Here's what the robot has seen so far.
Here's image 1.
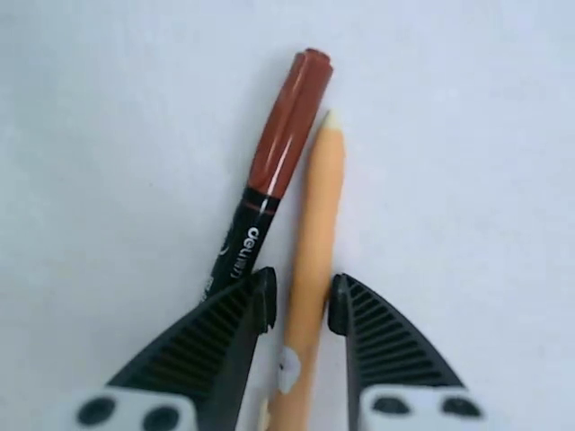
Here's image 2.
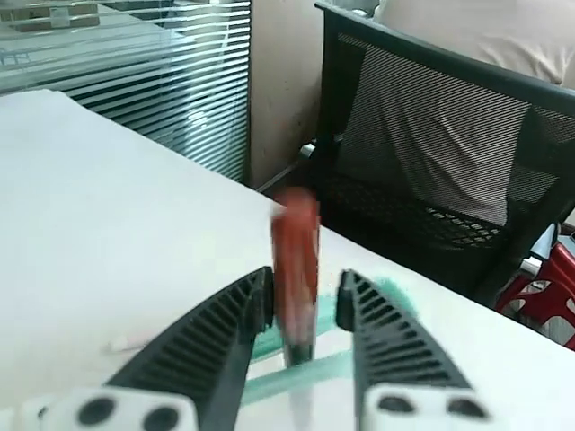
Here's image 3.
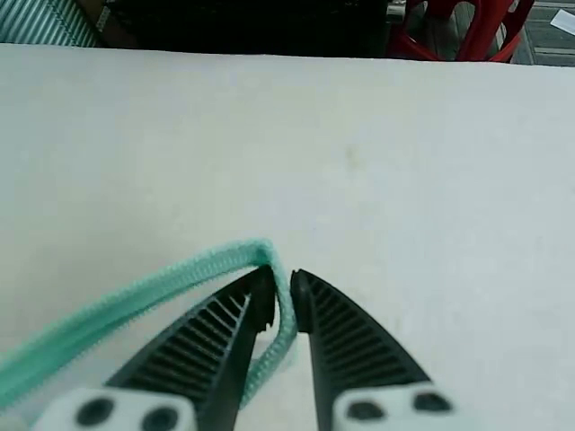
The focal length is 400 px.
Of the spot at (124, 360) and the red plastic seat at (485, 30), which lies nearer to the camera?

The spot at (124, 360)

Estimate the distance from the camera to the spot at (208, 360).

9.3 cm

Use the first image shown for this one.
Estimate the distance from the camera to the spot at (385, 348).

9.7 cm

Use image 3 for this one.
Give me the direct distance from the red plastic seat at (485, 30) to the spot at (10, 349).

109.4 cm

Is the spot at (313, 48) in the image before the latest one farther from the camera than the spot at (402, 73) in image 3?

Yes

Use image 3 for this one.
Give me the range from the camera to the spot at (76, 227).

33.2 cm

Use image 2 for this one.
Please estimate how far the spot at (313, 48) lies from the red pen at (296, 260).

127.8 cm

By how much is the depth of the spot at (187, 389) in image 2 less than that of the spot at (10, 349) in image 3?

21.6 cm

